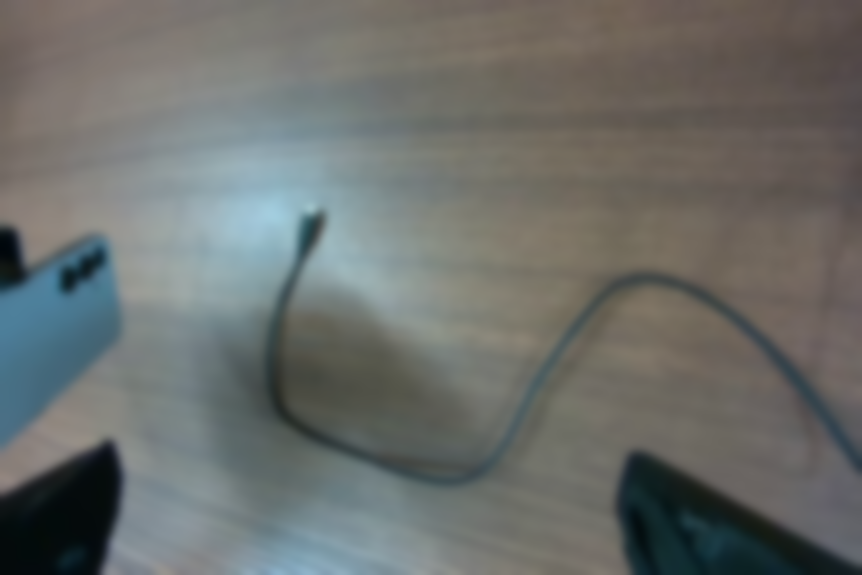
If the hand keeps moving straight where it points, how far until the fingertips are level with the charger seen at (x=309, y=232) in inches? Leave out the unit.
12.6

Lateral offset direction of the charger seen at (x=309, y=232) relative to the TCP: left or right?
left

